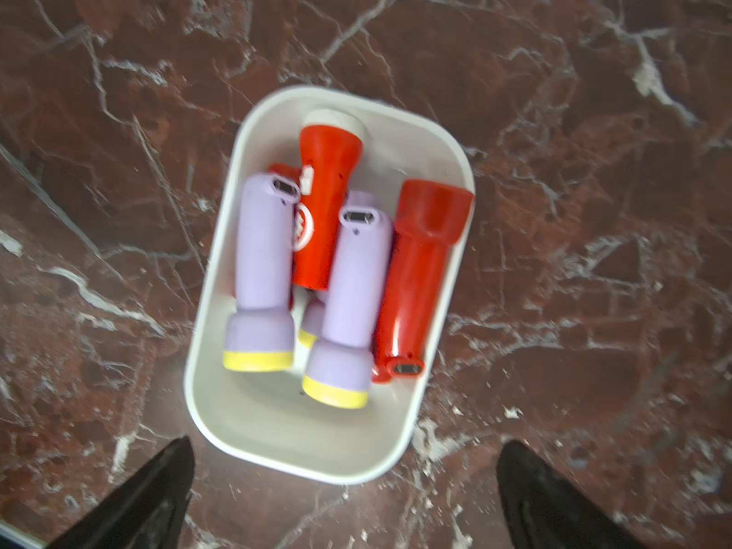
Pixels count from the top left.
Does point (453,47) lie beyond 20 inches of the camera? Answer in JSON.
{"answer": false}
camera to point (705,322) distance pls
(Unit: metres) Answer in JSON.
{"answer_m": 0.300}
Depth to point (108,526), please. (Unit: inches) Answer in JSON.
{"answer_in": 2.3}
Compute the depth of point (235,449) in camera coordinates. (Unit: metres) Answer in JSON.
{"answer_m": 0.215}
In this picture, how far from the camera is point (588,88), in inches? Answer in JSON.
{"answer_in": 11.0}
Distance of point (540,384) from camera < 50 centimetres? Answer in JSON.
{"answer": true}
